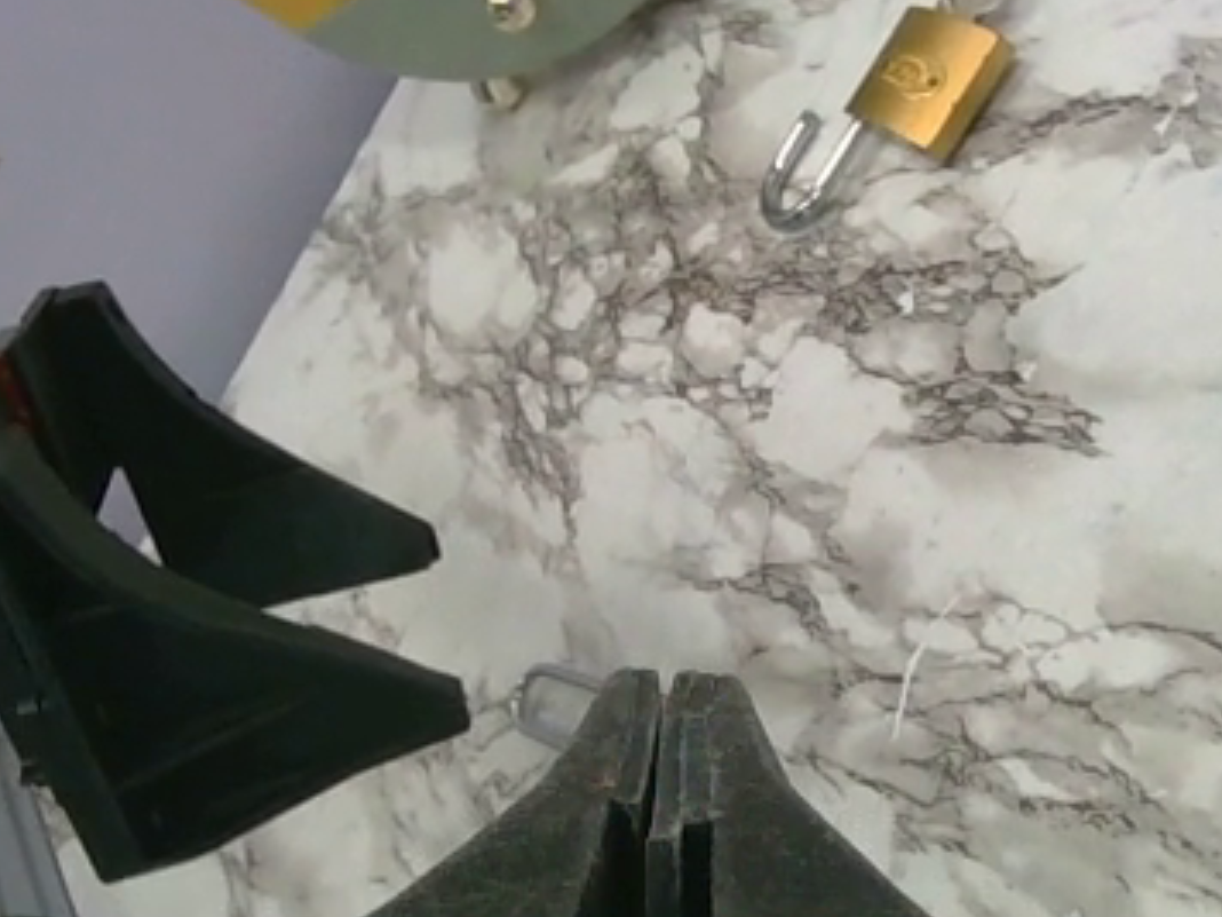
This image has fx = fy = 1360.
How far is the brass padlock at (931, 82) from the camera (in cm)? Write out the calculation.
Real size ≈ 3.9 cm
Opposite edges: (899, 134), (970, 21)
Size in pixels = √((970 − 899)² + (134 − 21)²) = 133 px
Depth = focal length × real size ÷ size in pixels = 1360 × 3.9 ÷ 133 = 39.9 cm
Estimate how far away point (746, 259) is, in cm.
46.6
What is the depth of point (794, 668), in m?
0.378
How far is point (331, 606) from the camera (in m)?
0.573
